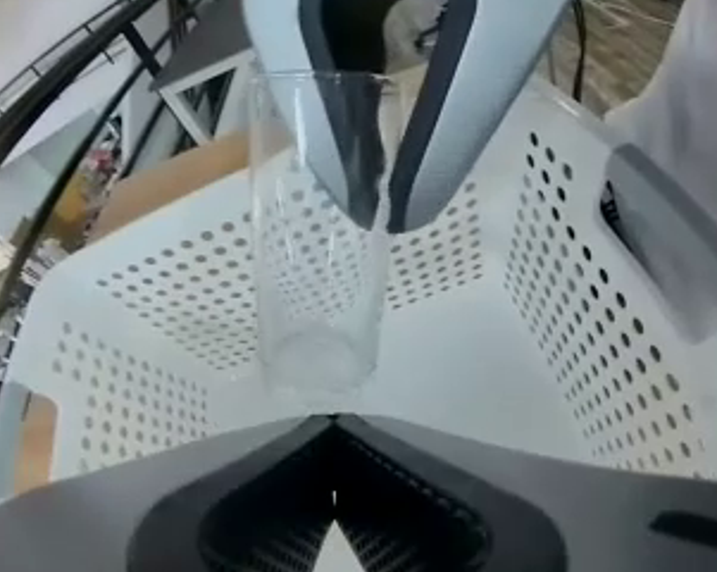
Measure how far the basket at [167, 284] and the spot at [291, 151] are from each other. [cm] ~19cm
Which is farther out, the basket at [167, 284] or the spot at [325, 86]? the basket at [167, 284]
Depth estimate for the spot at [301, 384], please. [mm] ~149mm
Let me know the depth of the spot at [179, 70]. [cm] ~109cm
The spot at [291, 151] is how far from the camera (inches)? ~4in
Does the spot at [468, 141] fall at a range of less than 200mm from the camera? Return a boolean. true
